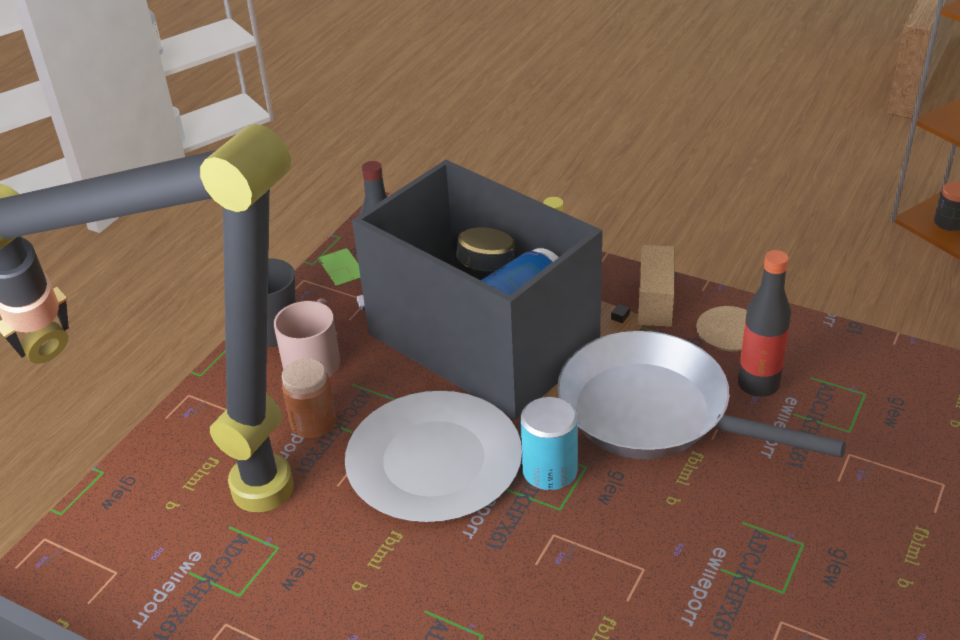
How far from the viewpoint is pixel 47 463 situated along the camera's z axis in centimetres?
258.9

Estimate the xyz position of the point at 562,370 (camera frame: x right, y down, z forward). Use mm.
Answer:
(119, 73, 1704)

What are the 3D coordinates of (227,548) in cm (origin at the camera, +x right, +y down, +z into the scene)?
(-32.9, 29.8, 154.5)

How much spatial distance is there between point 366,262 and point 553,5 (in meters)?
2.642

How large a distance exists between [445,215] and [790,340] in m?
0.564

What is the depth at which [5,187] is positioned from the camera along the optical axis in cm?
142.7

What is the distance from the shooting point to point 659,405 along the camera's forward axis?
1.698m

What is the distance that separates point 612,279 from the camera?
1.928 meters

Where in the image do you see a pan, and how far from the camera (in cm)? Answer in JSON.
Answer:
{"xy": [659, 398], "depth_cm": 170.9}

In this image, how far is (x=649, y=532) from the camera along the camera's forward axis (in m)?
1.531

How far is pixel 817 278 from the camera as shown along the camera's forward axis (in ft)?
9.646

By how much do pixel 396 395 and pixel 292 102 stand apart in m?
2.182

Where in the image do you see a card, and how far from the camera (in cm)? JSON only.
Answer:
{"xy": [340, 266], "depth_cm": 198.8}

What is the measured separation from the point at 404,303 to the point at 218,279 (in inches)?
56.70

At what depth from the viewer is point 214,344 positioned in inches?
112.71

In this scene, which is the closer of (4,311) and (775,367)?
(4,311)

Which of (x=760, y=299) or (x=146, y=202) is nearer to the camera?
(x=146, y=202)

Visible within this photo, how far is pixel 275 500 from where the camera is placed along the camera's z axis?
1580mm

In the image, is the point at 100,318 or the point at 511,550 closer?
the point at 511,550
